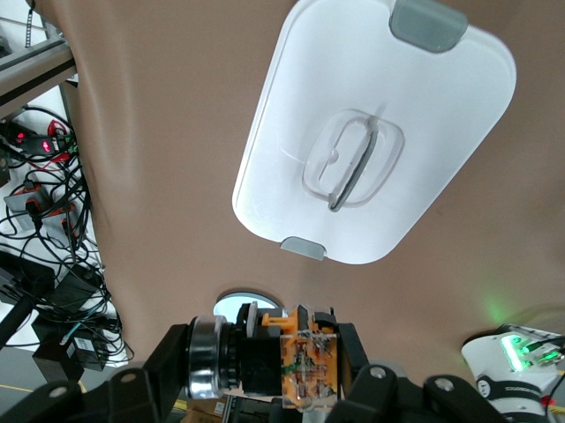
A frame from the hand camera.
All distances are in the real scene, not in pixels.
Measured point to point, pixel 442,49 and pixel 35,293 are 106.8 cm apart.
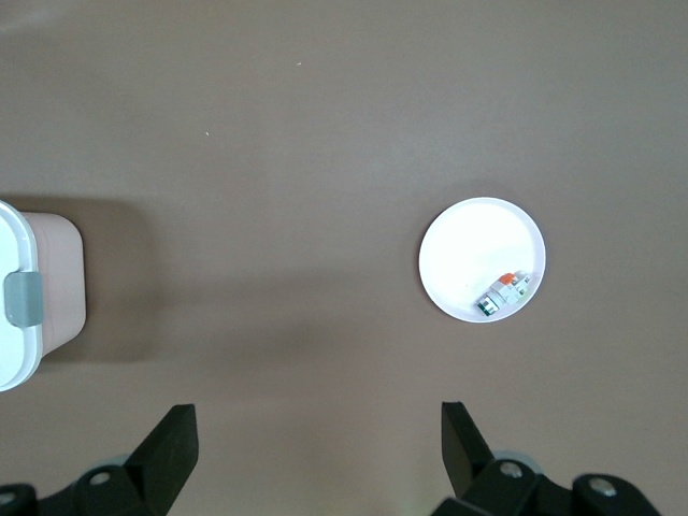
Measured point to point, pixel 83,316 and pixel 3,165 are 25.5 cm apart.
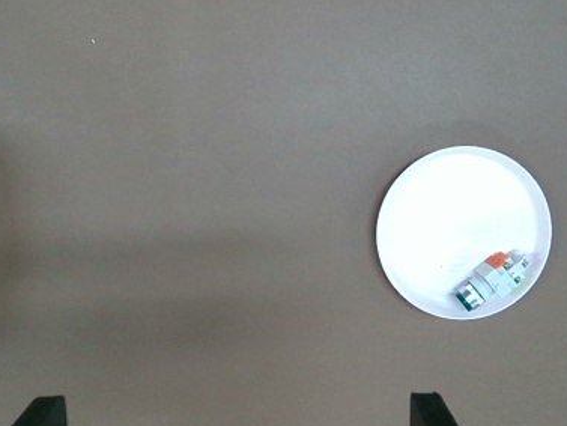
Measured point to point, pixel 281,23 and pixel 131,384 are 42.9 cm apart.
